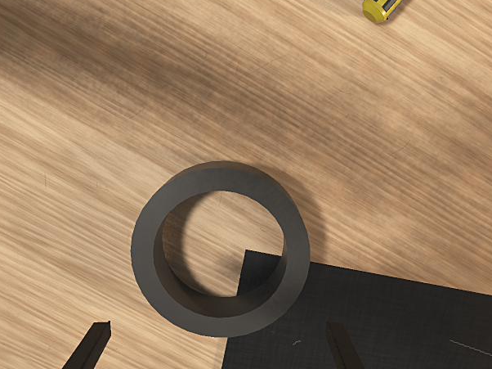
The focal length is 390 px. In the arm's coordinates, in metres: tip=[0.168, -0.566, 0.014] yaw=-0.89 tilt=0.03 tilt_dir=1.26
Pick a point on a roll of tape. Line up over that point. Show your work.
Roll of tape: pixel (203, 306)
Going straight down, the gripper lands at: (228, 248)
Error right in the picture ≈ -0.015 m
Error up in the picture ≈ -0.031 m
Picture right, in the arm's axes = (cos(yaw), sin(yaw)) = (cos(-0.89), sin(-0.89)) = (0.629, -0.777)
Picture up, in the arm's axes = (-sin(yaw), cos(yaw)) = (0.777, 0.629)
Move = error right × picture right + error up × picture up = -0.015 × (0.629, -0.777) + (-0.031) × (0.777, 0.629) = (-0.034, -0.008) m
Goal = tip + move = (0.168, -0.566) + (-0.034, -0.008) = (0.134, -0.574) m
Distance to move = √((-0.034)² + (-0.008)²) = 0.035 m
Lined up before moving (within 0.02 m)? 0.035 ≥ 0.02, so no
